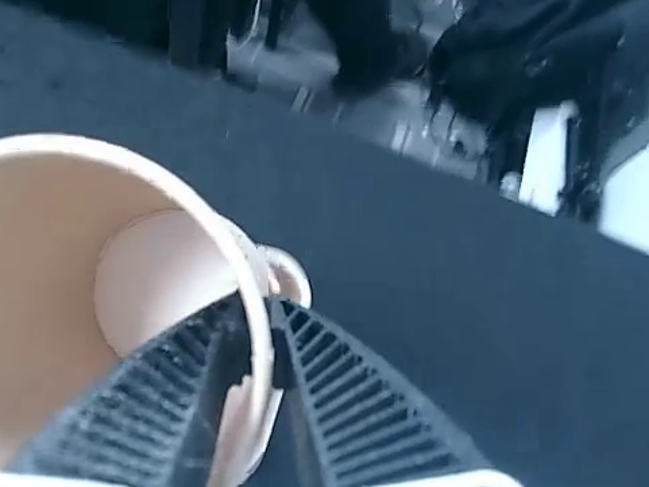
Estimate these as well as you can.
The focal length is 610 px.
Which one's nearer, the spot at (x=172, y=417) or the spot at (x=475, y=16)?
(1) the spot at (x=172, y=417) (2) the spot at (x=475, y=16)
1
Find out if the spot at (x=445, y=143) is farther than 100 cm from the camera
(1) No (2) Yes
2
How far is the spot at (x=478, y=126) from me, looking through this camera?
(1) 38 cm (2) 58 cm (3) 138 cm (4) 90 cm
3
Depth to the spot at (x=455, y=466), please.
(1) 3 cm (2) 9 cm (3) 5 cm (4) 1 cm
2
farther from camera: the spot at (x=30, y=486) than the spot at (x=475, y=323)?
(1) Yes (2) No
2
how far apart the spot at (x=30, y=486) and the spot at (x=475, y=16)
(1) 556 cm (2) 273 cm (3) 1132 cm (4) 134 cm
4
